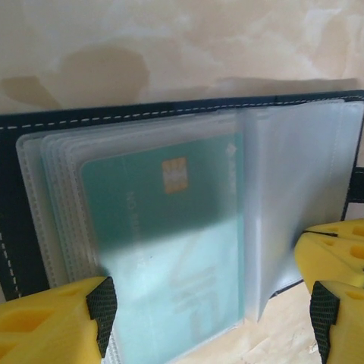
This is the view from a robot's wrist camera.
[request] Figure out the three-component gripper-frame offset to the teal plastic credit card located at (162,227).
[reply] 17 mm to the left; 16 mm up; 12 mm forward.
